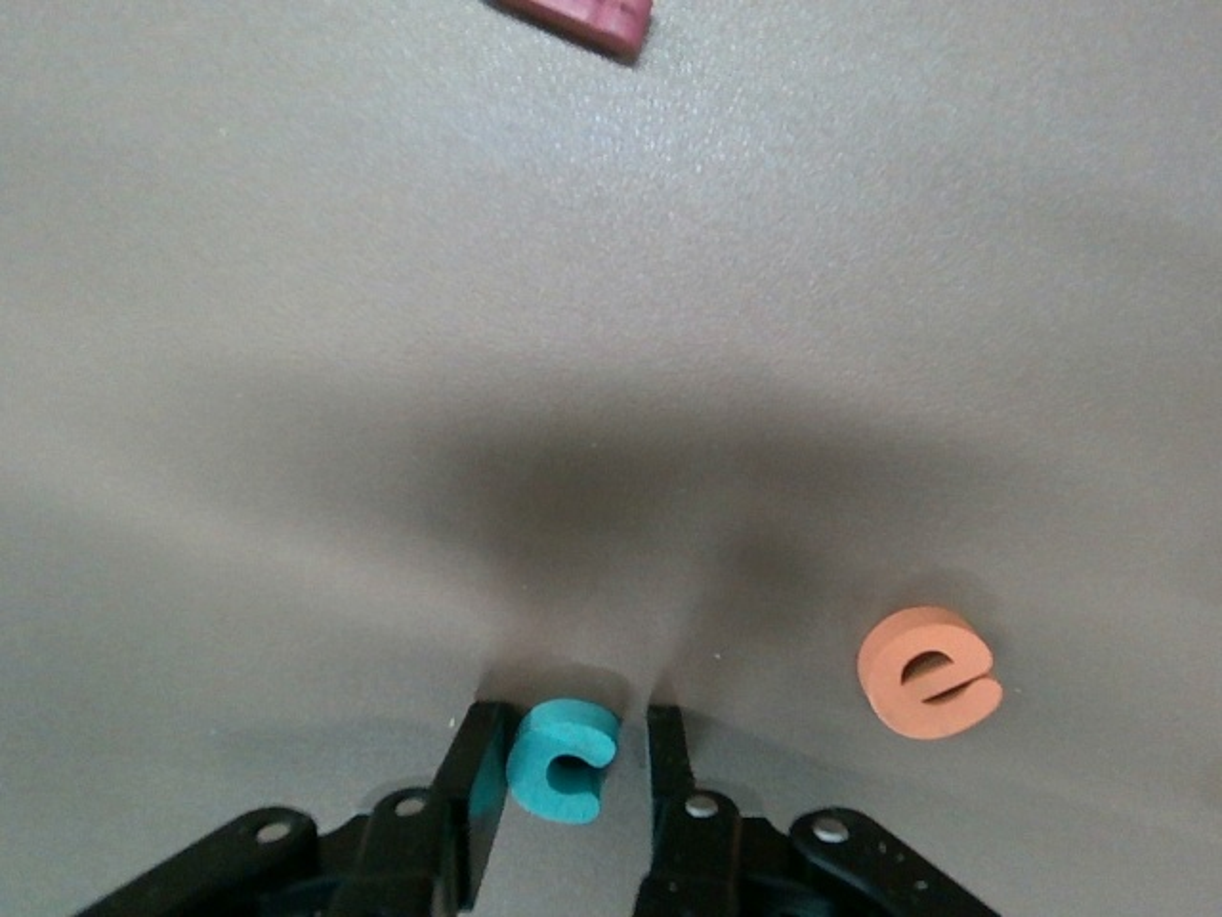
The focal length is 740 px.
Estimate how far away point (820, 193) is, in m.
0.127
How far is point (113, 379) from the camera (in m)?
0.138
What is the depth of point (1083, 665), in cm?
14.9
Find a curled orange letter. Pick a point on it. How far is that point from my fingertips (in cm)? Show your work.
Where the fingertips would meet: pixel (570, 746), depth ~ 16.4 cm
Curled orange letter: pixel (930, 686), depth ~ 14.4 cm
Ahead = object depth - fingertip depth = 14.4 - 16.4 = -2.0 cm
Right of the fingertips ~ 7.2 cm
Down from the fingertips ~ -1.9 cm
Distance = sqrt(ahead**2 + right**2 + down**2) = sqrt((-2.0)**2 + 7.2**2 + (-1.9)**2) = 7.7 cm
